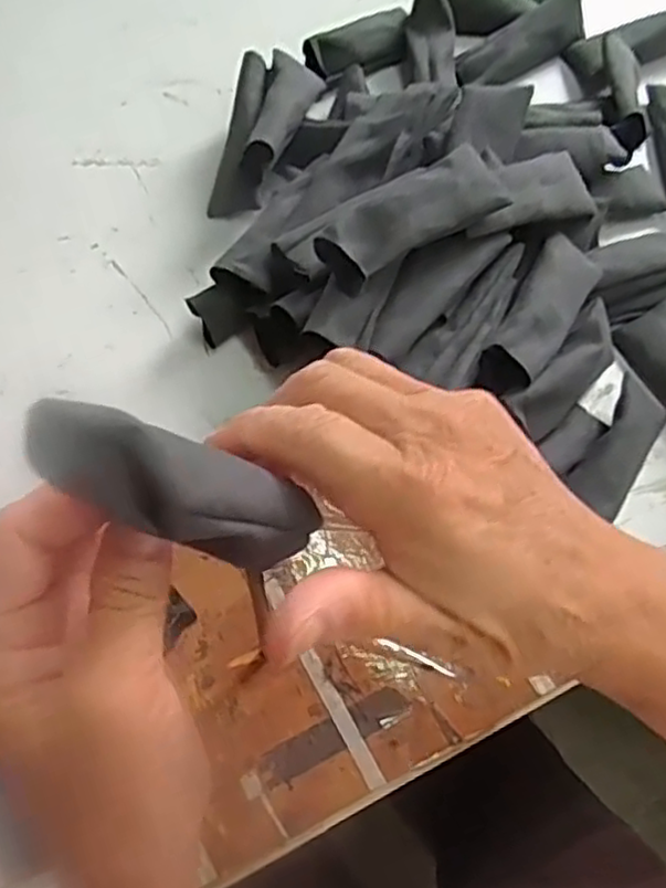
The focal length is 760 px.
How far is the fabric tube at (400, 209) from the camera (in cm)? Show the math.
Edge pixels: (323, 263), (489, 168)
Real size ≈ 10.0 cm
Apparent size = √((489 - 323)² + (263 - 168)²) = 191 px
Distance from the camera = focal length × real size / apparent size = 760 × 10.0 / 191 = 39.8 cm
